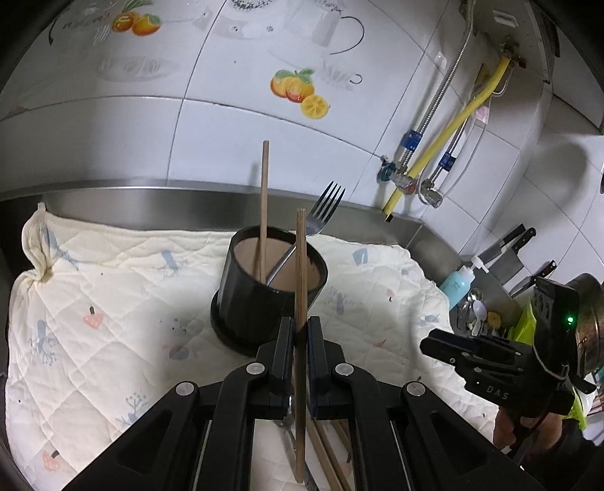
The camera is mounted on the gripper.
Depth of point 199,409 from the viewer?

around 2.5 inches

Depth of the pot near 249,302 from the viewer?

around 8.1 inches

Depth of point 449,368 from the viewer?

around 13.6 inches

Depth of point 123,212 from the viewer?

around 8.8 inches

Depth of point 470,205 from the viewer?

around 19.6 inches

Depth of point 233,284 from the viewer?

around 8.2 inches

